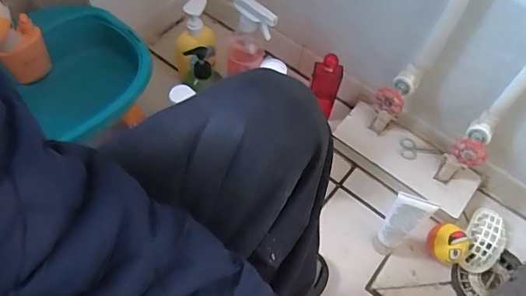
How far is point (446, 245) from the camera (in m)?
0.740
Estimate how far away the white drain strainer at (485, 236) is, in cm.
79.7
